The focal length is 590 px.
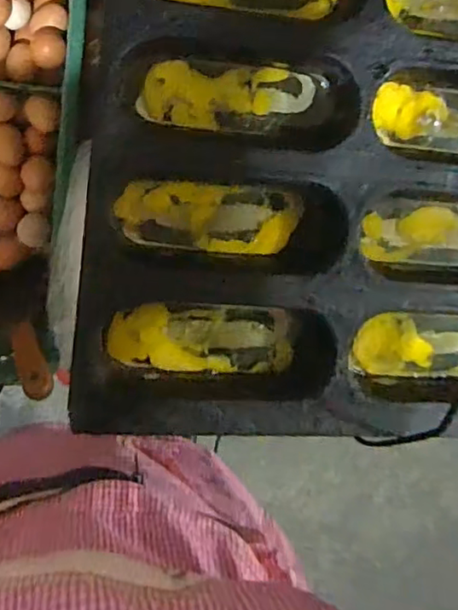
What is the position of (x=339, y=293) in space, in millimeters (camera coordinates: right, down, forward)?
(81, -16, 472)

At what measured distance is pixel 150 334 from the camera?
0.47 meters

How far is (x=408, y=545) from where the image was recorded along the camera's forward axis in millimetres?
1624

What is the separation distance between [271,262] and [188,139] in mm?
118

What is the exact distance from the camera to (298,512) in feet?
4.76

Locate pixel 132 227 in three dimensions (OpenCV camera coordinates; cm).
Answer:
(-7.4, -6.2, 44.6)

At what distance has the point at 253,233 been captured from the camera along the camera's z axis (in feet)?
1.56

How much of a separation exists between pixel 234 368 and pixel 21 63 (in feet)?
1.41

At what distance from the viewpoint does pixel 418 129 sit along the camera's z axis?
1.603 ft

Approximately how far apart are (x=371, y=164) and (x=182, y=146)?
0.473ft

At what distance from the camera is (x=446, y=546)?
158.8cm

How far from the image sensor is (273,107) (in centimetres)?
45.4

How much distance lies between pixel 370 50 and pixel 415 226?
15.7 centimetres

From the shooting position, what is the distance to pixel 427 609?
1541mm

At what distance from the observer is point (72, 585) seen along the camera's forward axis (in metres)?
0.28

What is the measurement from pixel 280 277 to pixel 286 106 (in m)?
0.14

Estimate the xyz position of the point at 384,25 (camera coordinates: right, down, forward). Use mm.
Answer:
(114, -206, 413)
